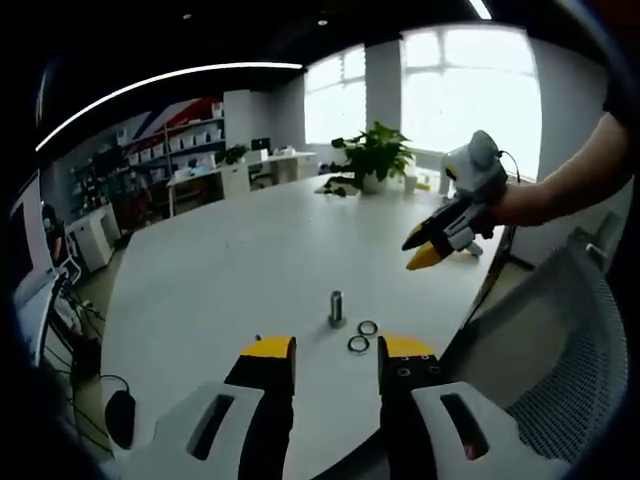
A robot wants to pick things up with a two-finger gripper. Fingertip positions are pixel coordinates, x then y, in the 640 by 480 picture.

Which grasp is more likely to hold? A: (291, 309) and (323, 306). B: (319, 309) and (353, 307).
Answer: B

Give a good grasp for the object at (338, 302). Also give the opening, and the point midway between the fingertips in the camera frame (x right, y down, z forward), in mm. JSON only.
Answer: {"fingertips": [[325, 315], [346, 299]], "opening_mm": 49, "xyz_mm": [5, 103, 331]}

